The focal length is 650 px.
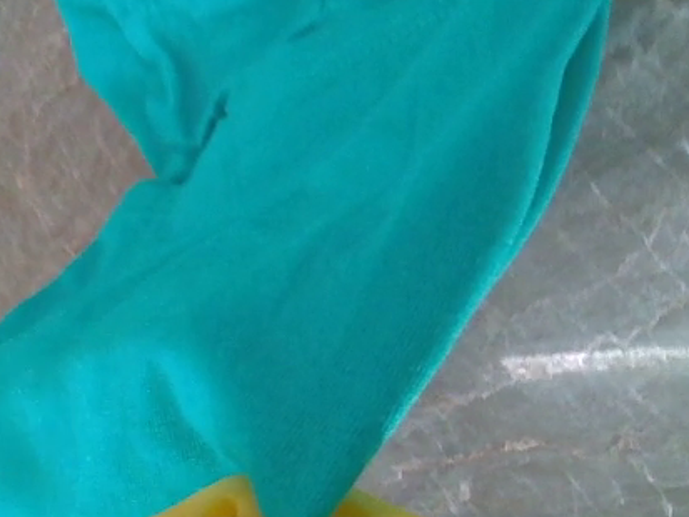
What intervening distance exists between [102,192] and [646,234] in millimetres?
274

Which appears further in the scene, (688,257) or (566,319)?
(566,319)

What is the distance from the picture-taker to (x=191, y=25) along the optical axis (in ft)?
0.843

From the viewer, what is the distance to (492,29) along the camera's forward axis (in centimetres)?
17.3

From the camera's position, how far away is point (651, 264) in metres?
0.202

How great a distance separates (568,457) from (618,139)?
0.117m

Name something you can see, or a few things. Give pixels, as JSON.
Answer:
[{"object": "teal t-shirt", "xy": [319, 205]}]

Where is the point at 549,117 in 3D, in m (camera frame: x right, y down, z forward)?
(0.049, -0.034, 0.160)

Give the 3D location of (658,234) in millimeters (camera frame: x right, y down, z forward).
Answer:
(92, -7, 198)

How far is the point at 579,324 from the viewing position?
0.222m

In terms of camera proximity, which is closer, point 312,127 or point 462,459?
point 312,127

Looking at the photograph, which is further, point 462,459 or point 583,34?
point 462,459

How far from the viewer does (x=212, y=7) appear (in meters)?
0.248

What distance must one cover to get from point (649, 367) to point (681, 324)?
19mm

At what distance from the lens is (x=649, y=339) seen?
21.1 centimetres

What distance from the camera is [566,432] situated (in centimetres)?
23.9

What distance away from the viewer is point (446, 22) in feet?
0.606

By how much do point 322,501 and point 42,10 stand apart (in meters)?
0.335
